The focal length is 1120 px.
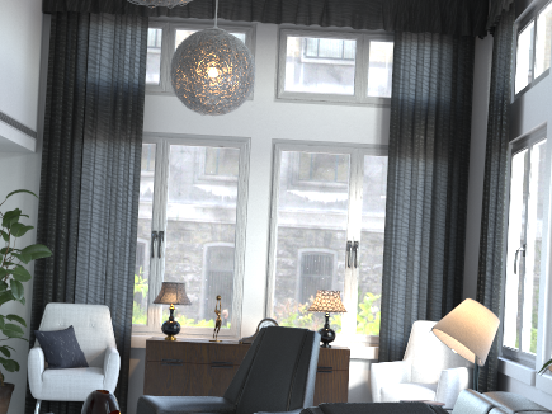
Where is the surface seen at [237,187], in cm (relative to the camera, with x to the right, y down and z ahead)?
(-27, -14, 824)

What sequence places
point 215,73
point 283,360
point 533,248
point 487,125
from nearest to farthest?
point 283,360, point 215,73, point 533,248, point 487,125

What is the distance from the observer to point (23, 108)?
25.6 feet

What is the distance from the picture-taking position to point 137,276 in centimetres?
822

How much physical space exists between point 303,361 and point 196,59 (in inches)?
74.8

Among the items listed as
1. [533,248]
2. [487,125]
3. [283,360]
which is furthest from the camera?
[487,125]

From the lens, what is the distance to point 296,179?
8254mm

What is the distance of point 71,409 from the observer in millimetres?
8039

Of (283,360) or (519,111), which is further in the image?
(519,111)

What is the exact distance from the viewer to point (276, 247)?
8206 millimetres

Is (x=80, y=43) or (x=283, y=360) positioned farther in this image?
(x=80, y=43)

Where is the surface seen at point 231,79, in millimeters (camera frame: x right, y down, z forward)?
(-270, -780, 6971)

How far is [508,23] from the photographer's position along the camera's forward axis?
295 inches

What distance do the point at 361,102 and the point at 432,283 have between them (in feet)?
4.68

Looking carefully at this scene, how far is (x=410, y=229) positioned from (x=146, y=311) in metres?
2.01

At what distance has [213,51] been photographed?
6.54 m

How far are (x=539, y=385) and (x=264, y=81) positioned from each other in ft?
10.5

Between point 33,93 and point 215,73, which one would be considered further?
point 33,93

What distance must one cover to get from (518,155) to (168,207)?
8.33ft

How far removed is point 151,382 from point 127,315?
61cm

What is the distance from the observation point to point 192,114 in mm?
8271

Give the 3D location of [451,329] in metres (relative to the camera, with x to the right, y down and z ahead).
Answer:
(0.87, 0.61, 5.51)

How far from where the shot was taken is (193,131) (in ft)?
27.1
